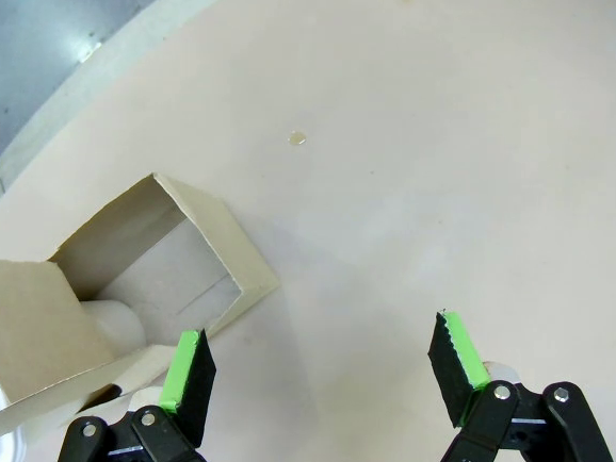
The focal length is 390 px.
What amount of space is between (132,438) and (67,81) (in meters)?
1.864

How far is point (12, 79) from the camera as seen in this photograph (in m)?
1.521

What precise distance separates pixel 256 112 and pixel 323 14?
0.109 meters

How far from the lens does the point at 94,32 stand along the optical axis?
1.449m

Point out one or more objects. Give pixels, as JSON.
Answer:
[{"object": "brown cardboard carrier", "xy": [220, 235]}]

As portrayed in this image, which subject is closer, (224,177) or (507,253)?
(507,253)

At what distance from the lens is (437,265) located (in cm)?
26.1

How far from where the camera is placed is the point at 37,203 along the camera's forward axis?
32.3cm

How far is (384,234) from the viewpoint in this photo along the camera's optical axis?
0.270m

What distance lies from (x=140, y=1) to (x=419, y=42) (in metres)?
1.686

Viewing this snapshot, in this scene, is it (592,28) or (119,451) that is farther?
(592,28)

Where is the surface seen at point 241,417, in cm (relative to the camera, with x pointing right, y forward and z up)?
(-5.0, 26.8, -14.2)

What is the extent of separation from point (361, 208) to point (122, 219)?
164mm

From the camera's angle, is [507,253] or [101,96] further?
[101,96]

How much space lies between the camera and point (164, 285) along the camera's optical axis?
289mm

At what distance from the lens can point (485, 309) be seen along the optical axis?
0.252 metres

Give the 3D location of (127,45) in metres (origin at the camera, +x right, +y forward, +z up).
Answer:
(-0.769, 1.398, 0.801)

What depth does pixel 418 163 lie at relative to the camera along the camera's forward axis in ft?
0.892
